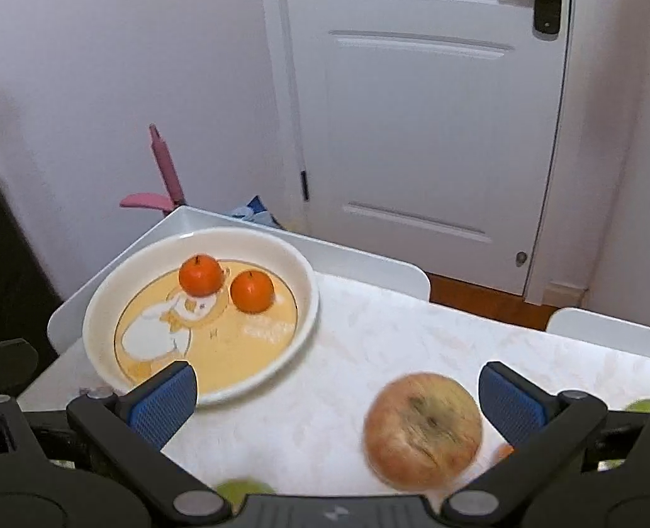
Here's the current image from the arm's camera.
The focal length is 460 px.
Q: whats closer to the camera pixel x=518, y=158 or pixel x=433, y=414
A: pixel x=433, y=414
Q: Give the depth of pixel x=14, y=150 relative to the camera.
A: 70.0 cm
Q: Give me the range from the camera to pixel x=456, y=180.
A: 130.3 cm
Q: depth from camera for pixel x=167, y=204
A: 66.2 cm
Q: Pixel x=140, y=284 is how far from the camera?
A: 43.1 cm
